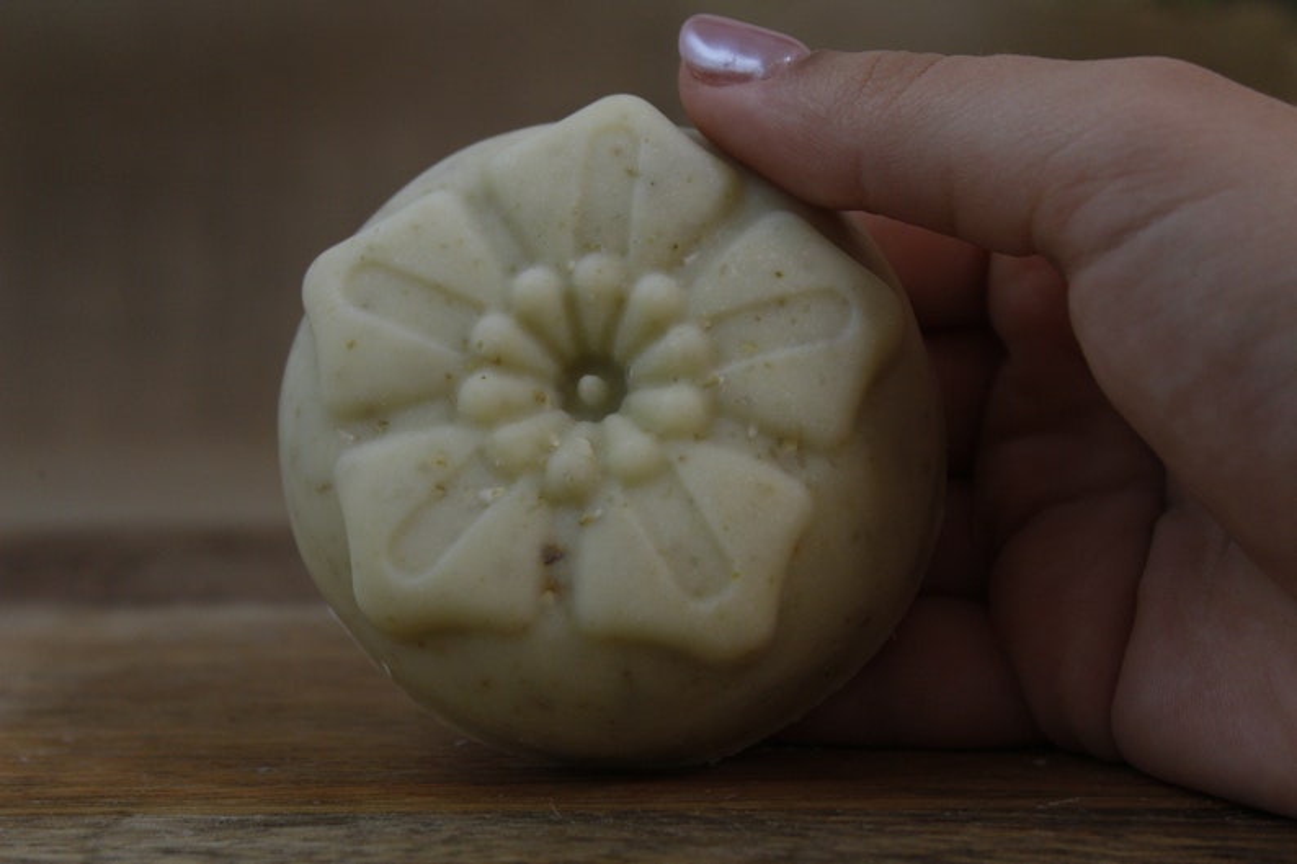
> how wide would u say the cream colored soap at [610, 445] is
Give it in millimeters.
70 millimeters
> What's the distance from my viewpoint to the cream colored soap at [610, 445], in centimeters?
24.2 centimeters
